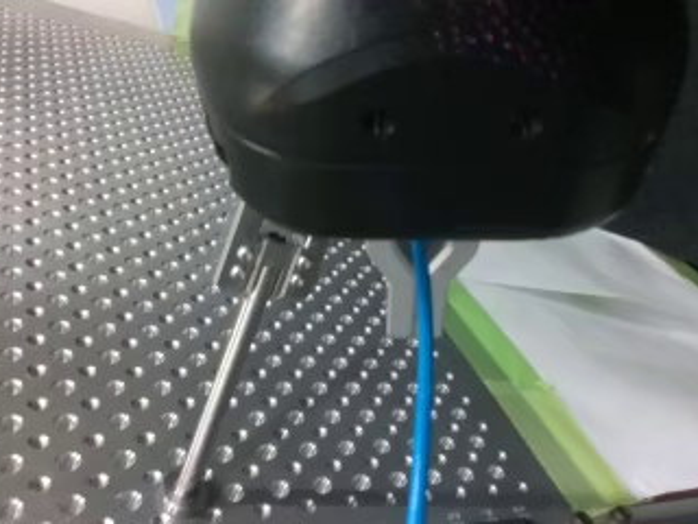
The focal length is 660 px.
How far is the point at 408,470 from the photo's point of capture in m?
0.311

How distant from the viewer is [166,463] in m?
0.267

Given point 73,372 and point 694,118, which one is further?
point 694,118

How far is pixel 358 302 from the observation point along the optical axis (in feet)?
1.410

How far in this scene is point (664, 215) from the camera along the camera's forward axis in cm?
78.7

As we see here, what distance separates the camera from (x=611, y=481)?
0.360 meters

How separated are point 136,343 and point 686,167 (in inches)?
26.65

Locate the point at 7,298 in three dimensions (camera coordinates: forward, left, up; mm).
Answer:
(319, 161, -17)

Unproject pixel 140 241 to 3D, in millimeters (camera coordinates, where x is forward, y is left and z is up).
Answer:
(395, 123, 12)

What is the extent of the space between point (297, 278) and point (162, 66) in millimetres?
534

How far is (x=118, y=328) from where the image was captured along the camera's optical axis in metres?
0.324

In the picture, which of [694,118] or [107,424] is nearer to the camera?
[107,424]

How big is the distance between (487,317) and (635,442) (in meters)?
0.126

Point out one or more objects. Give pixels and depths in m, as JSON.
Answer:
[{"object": "thin upright post", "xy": [217, 402], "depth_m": 0.230}]

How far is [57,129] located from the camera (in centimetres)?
47.8

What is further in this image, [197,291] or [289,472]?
[197,291]

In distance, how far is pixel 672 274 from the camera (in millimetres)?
739

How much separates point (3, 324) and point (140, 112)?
0.297 metres
